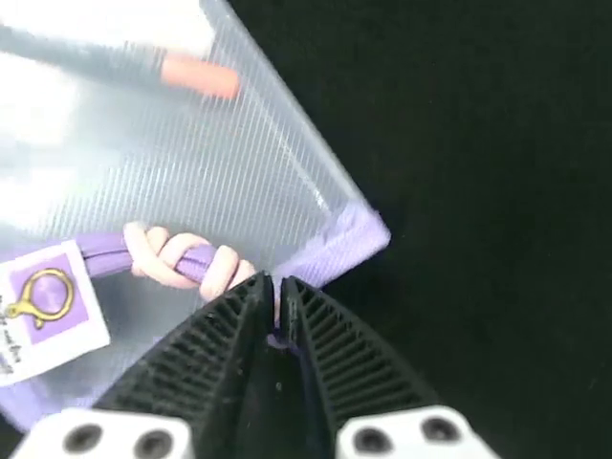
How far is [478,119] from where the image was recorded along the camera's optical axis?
0.586 ft

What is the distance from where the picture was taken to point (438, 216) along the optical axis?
172mm

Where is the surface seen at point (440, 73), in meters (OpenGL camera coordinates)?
(0.057, 0.062, -0.178)

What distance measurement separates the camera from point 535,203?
0.18 m

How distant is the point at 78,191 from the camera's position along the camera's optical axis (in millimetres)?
158

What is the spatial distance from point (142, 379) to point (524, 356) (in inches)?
5.81

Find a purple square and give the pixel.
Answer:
[48,306]

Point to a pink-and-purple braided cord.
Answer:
[177, 256]

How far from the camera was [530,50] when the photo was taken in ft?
0.61

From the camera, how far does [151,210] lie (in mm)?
161

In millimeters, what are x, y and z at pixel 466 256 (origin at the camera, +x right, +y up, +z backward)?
(66, -12, -172)

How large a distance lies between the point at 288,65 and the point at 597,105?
5.24 inches

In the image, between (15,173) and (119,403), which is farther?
(15,173)

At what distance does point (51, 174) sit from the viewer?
156 mm

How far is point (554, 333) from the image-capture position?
17.4 centimetres

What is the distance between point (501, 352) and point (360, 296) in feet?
0.20

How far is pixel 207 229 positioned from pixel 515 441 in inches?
5.76
